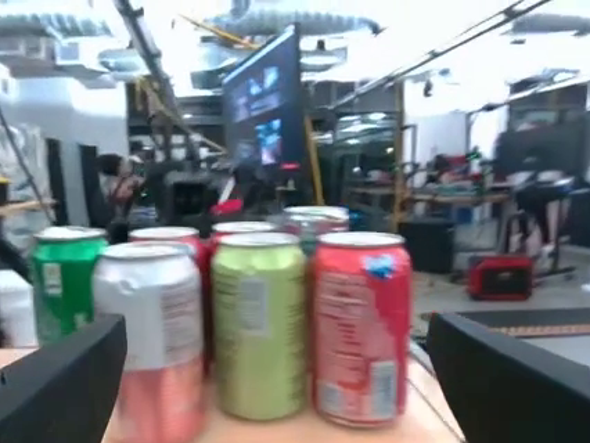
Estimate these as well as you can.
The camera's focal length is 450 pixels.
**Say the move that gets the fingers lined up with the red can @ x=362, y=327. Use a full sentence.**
The horizontal and vertical correction to target the red can @ x=362, y=327 is 6.5 cm to the right and 8.7 cm down.

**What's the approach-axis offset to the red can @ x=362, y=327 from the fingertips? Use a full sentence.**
For the fingertips to be even with the red can @ x=362, y=327, the arm must advance 14.9 cm.

